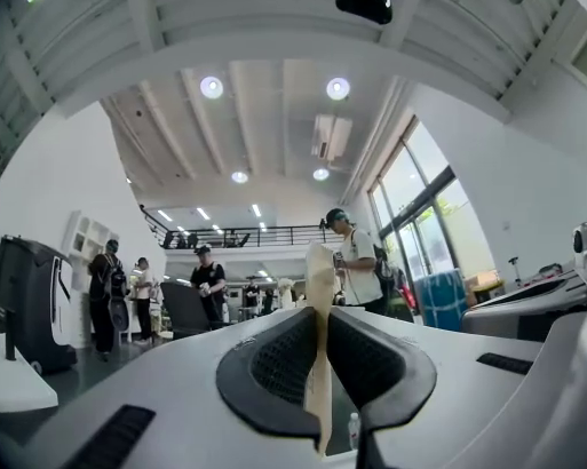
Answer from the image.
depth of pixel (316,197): 21.5 feet
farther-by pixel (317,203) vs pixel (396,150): 8.6 feet
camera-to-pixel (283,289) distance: 5.7 feet
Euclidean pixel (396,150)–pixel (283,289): 15.1 feet
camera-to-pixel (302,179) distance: 21.8 feet
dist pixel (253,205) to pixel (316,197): 8.0 feet
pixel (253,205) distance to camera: 21.1 feet
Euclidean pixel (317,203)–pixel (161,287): 19.4 feet
